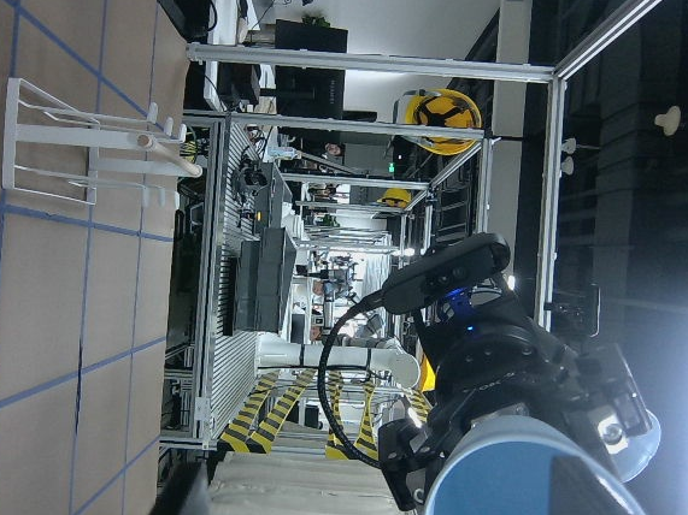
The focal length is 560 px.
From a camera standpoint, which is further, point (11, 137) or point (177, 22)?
point (177, 22)

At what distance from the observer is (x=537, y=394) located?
0.28 m

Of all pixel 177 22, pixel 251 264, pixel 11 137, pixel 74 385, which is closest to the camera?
pixel 11 137

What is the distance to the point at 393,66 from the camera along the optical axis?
1.37 metres

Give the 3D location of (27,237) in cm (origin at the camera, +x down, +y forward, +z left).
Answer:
(-2.6, 71.4, 41.0)

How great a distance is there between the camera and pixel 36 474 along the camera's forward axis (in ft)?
2.53

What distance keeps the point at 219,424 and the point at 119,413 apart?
3.470 feet

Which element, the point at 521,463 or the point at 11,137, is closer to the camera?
the point at 521,463

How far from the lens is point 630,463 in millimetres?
271

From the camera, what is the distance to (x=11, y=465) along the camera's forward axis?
0.70 metres

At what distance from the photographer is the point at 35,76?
28.04 inches

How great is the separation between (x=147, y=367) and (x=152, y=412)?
0.12 meters

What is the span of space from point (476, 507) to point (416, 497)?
6.3 cm

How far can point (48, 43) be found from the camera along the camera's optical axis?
73.7 cm

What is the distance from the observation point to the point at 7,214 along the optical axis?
26.32 inches

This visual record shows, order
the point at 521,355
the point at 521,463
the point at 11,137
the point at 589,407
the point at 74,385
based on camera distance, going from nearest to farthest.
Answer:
the point at 521,463 < the point at 589,407 < the point at 521,355 < the point at 11,137 < the point at 74,385

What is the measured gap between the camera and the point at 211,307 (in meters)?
1.90

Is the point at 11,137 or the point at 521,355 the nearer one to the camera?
the point at 521,355

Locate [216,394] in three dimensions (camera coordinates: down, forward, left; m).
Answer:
(0.493, 1.994, 0.460)

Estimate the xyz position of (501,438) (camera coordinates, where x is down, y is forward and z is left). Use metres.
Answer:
(0.073, 0.224, -0.063)

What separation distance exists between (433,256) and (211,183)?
66.09 inches

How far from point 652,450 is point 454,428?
9.3cm

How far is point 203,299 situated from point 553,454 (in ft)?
5.80
